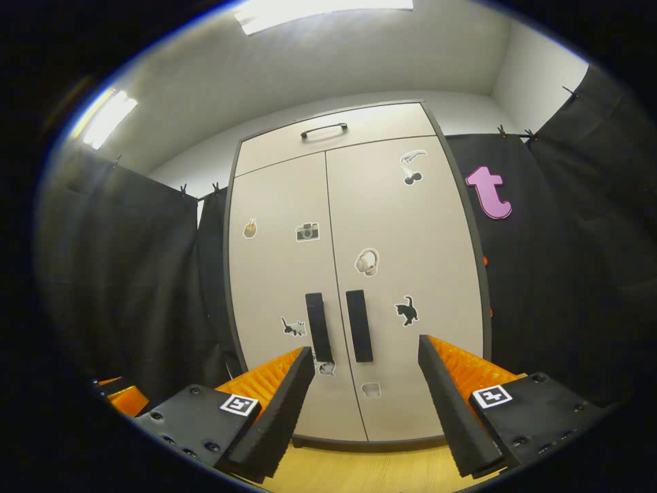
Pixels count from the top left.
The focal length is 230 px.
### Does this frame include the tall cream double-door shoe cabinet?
Yep.

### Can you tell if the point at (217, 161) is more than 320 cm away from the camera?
Nope.

